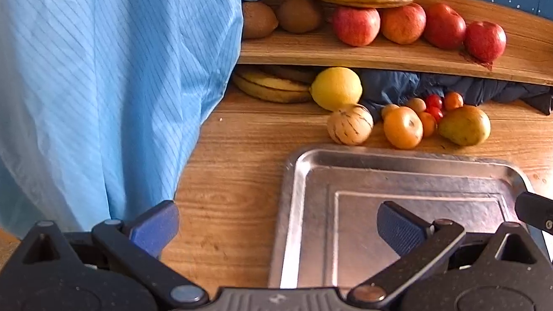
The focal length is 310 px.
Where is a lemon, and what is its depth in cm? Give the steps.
Location: (336, 86)
Edge pixels: (312, 96), (359, 79)
Span in the image = √((359 - 312)² + (96 - 79)²) = 50 px
True span ≈ 6.4 cm
Depth = focal length × true span / span in the image = 310 × 6.4 / 50 = 39.7 cm
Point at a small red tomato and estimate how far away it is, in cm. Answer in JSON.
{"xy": [434, 101], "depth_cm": 39.6}
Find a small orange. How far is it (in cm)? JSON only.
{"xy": [404, 129], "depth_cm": 33.2}
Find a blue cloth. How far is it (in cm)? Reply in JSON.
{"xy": [90, 1], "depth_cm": 16.0}
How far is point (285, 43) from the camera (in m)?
0.40
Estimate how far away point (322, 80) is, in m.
0.38
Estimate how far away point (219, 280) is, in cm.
23.6
